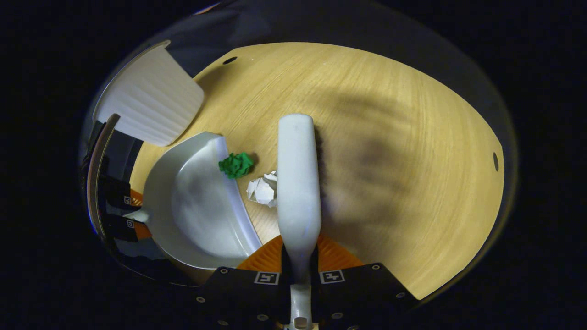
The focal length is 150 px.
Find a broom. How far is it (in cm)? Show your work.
Position in the image: (298, 183)
Endpoints: (278, 223), (321, 220)
Size in the image = sqrt((321 - 278)**2 + (223 - 220)**2) = 43 px
Physical size ~ 3.3 cm
Depth = focal length * physical size / size in the image = 150 * 3.3 / 43 = 11.5 cm
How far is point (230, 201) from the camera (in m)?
0.18
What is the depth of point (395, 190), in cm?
14.4
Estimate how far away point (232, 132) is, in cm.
20.7
